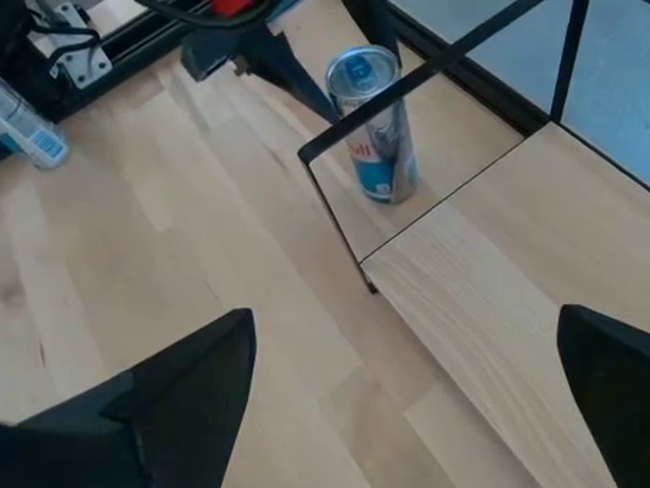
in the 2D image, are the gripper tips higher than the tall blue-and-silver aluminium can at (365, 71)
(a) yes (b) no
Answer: b
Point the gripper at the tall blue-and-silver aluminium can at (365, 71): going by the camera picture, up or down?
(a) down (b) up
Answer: b
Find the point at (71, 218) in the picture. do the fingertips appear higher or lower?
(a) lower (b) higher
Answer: a
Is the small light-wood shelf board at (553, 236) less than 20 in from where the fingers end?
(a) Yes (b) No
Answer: a
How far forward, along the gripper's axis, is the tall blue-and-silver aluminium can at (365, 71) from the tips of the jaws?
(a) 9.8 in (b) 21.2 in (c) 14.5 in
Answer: a
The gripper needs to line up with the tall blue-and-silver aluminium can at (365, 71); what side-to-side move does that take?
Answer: 0.3 in left
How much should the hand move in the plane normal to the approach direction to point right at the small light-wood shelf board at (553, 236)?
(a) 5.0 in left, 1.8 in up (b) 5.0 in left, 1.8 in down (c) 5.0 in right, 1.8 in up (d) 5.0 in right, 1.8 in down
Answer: d
